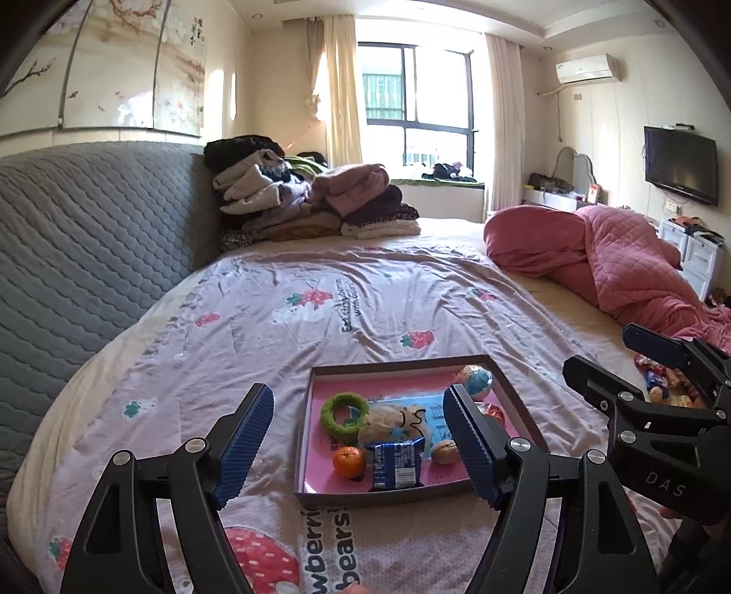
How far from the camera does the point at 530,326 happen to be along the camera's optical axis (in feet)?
1.862

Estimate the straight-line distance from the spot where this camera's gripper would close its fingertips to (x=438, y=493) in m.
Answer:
0.220

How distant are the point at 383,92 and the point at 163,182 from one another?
122.61 inches

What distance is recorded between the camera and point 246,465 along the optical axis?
8.1 centimetres

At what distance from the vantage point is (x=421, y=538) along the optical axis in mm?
216

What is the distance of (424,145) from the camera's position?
3.073 meters

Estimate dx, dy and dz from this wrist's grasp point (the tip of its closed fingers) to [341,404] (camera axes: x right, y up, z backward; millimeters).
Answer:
(-27, -97, -263)

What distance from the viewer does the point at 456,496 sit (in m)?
0.258

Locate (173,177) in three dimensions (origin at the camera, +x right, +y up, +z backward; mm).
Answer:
(-781, 567, -881)

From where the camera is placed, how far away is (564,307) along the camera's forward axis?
2.130 feet

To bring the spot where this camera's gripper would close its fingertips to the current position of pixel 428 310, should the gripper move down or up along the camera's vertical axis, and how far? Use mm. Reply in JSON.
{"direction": "up", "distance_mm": 42}

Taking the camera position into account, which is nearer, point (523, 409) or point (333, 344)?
point (523, 409)

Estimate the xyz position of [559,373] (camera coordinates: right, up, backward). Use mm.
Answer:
(368, -113, -421)

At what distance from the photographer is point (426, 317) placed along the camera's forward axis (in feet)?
2.040

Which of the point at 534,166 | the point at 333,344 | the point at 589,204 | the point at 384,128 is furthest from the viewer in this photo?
the point at 384,128

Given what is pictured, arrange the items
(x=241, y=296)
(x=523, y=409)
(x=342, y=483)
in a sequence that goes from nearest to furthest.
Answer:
(x=342, y=483), (x=523, y=409), (x=241, y=296)

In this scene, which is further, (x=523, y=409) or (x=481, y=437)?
(x=523, y=409)

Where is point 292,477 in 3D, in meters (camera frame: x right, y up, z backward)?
(-0.082, -0.197, -0.291)

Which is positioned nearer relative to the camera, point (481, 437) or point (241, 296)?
point (481, 437)

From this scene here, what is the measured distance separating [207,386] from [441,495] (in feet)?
1.299

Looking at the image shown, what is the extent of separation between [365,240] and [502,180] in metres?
2.270

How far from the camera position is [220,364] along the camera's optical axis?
18.76 inches

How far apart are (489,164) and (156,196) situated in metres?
3.030

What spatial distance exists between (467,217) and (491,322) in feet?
8.794

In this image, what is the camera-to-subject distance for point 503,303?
2.172 feet

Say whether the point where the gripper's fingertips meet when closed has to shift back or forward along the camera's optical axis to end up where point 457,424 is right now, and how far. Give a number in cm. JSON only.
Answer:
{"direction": "back", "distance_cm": 3.3}

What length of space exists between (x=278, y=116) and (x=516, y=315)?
277.3 centimetres
